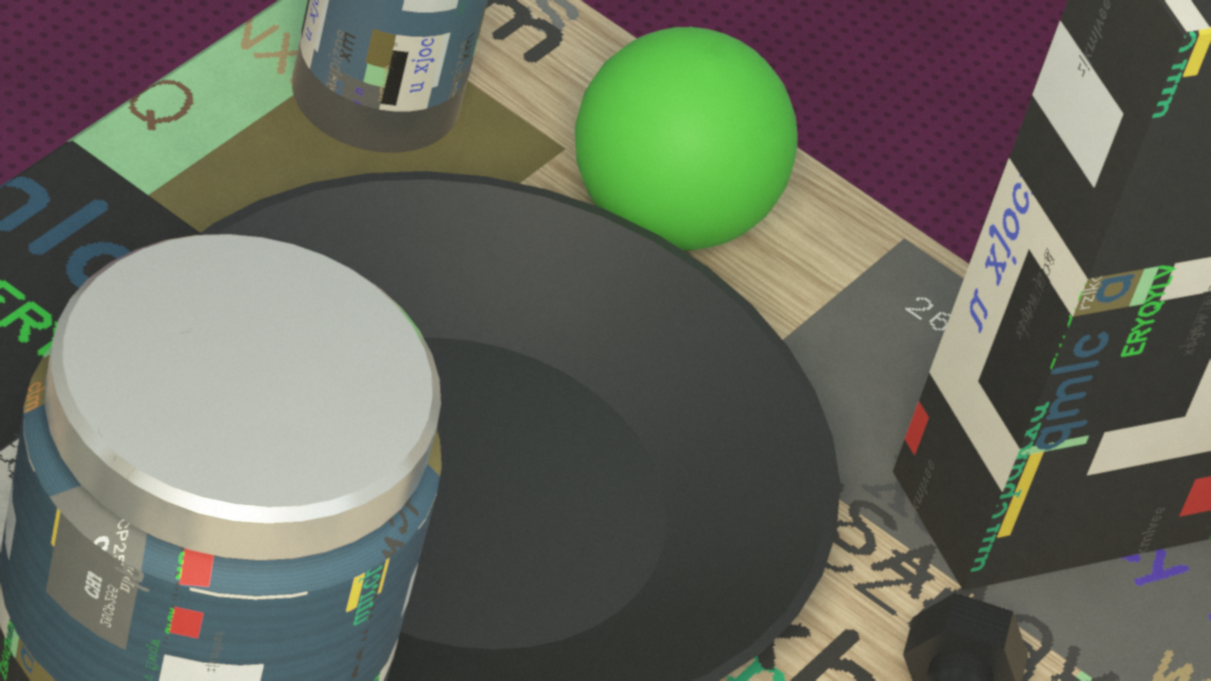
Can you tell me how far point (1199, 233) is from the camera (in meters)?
1.01

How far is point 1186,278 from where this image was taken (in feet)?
3.36

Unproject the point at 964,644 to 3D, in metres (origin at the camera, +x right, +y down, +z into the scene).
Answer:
(0.084, 0.071, 1.044)

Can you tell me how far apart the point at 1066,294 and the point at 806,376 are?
0.310ft

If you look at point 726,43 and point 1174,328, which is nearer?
point 1174,328

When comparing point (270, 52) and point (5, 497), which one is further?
point (270, 52)

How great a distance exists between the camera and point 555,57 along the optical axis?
1191 millimetres

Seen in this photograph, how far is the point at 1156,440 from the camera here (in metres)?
1.07

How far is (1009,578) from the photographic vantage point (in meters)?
1.09

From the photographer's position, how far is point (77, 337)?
87.4 centimetres

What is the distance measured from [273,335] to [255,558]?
50 mm

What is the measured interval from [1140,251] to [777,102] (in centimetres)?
14.2

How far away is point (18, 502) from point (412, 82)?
0.27m

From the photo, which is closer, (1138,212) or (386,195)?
(1138,212)

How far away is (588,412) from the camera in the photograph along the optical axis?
1.10 m

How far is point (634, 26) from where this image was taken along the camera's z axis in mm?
2600

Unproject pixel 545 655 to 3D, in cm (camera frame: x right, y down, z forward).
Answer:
(-1.4, 7.3, 103.6)
